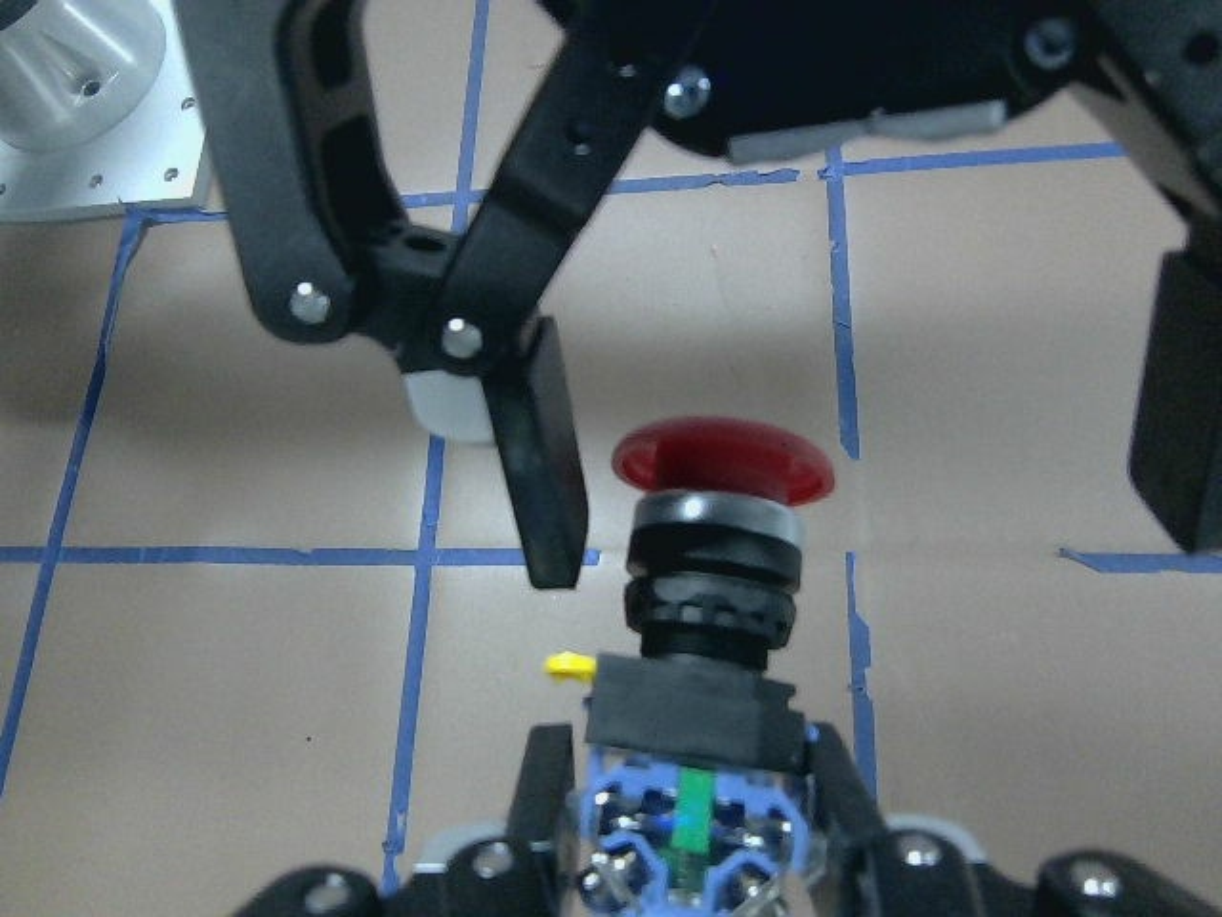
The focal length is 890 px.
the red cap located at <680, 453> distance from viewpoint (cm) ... 14.2
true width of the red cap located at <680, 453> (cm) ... 1.2
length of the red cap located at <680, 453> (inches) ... 1.4
